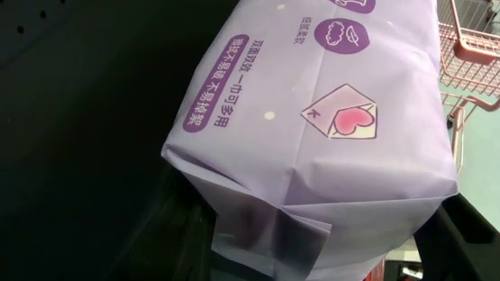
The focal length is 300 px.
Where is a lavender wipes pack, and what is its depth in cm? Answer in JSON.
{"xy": [307, 144], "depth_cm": 8.2}
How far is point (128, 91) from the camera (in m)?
0.221
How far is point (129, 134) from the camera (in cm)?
20.2
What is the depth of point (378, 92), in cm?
9.3
